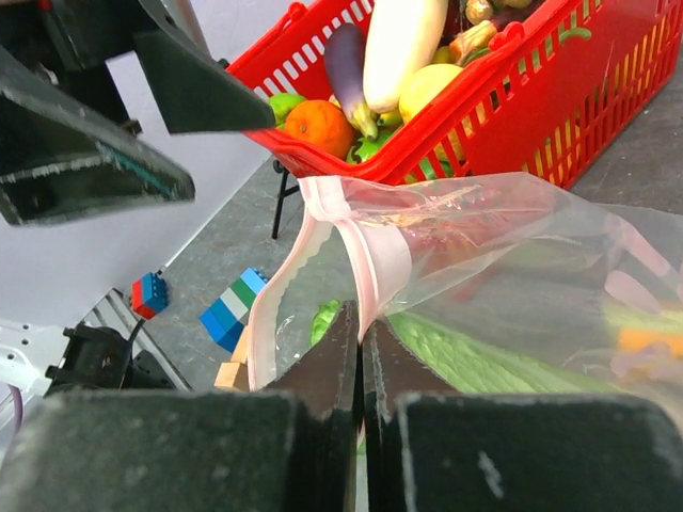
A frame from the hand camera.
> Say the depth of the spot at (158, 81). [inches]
11 in
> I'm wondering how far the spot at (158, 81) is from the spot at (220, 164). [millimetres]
628 mm
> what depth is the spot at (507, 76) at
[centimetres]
34 cm
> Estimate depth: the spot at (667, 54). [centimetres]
48 cm
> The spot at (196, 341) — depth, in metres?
0.65 m
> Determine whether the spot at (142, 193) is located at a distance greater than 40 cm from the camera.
No
